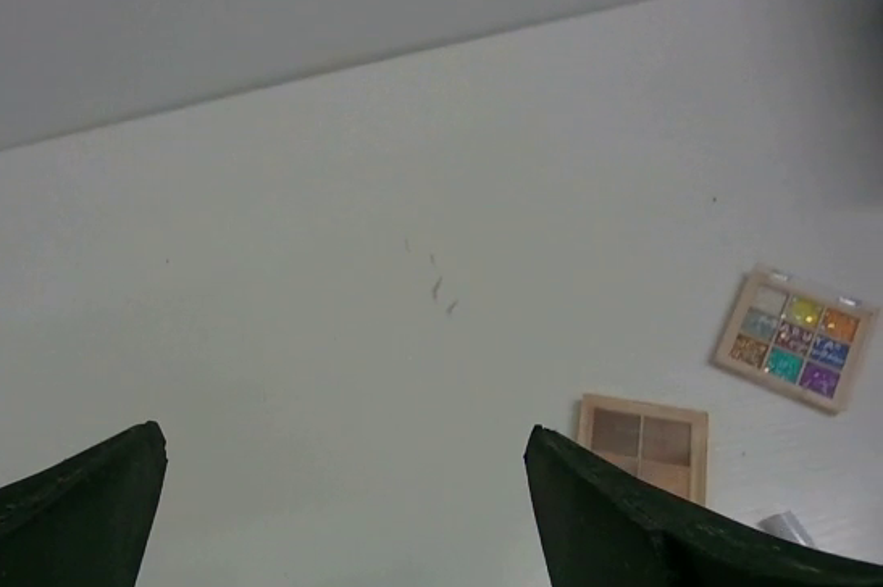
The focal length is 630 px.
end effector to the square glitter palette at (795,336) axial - 16.1 centimetres
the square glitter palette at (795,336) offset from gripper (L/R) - Right by 25.3 centimetres
